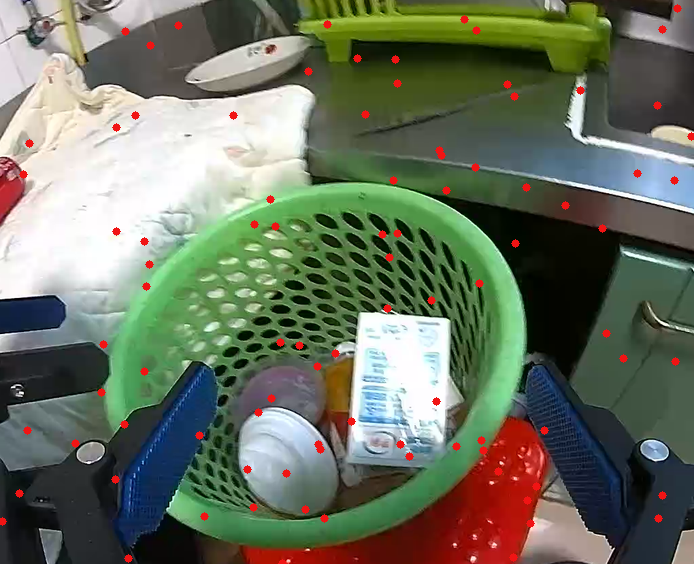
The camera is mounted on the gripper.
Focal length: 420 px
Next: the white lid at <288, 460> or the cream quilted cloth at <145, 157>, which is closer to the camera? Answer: The white lid
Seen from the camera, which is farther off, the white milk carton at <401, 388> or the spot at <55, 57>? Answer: The spot at <55, 57>
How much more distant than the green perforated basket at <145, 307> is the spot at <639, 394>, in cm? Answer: 4.9cm
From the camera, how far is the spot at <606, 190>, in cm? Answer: 23.2cm
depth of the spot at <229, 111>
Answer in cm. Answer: 41.4cm
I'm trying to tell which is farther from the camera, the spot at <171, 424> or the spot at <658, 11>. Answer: The spot at <658, 11>
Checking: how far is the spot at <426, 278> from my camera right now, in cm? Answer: 33.6cm
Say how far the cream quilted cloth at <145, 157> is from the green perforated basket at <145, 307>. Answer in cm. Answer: 17.9cm
